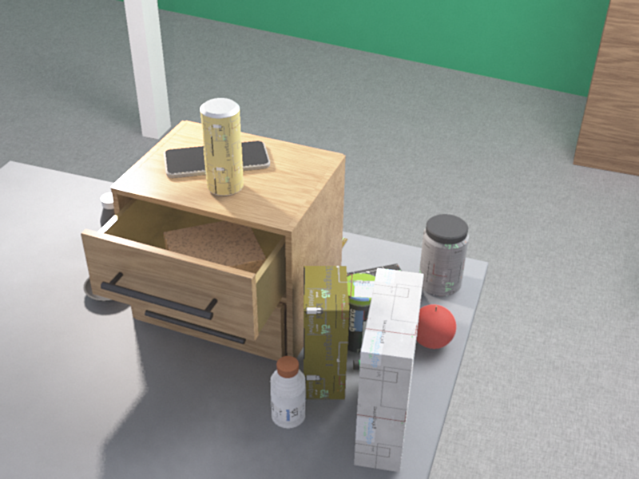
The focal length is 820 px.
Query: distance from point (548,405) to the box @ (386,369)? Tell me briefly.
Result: Close to 140.3 cm.
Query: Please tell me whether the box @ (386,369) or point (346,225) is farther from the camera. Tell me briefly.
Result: Point (346,225) is deeper.
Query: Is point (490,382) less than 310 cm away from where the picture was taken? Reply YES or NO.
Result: YES.
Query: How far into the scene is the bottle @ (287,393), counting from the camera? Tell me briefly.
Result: The depth is 112.3 cm.
